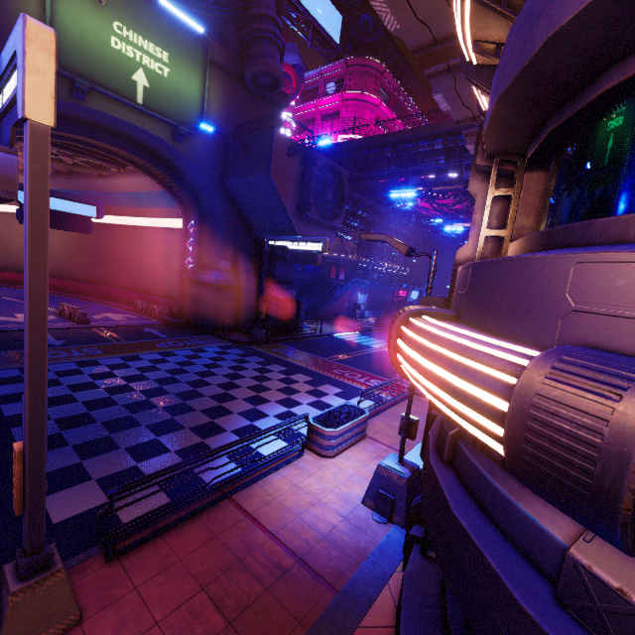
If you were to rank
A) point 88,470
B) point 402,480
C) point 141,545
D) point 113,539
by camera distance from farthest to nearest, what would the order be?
point 88,470
point 402,480
point 141,545
point 113,539

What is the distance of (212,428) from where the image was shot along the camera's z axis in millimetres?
10141

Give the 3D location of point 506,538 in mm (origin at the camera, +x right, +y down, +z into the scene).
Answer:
(1623, 1896, 2727)

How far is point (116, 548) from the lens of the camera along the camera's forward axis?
214 inches

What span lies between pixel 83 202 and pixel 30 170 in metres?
14.4

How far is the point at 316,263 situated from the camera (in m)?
19.1

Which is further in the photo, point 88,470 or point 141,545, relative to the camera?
point 88,470

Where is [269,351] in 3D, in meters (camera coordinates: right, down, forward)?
(-3.09, 2.20, 20.39)

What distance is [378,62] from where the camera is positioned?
4622cm

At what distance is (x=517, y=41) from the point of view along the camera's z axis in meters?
2.97

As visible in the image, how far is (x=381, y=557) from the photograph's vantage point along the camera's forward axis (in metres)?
5.89

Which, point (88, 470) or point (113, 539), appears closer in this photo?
point (113, 539)

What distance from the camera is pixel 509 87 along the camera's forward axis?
121 inches

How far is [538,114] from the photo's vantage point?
10.7 ft

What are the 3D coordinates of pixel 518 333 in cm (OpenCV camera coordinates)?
(153, 12, 242)

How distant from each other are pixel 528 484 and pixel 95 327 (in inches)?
975

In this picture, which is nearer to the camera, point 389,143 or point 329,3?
point 389,143

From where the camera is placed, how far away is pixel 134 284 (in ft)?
103

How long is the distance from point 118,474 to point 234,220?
1954 centimetres

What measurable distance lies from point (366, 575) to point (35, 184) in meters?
7.37

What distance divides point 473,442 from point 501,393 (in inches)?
28.0

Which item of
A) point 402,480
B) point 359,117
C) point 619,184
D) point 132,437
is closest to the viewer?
point 619,184

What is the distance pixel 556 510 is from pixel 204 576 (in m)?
5.28
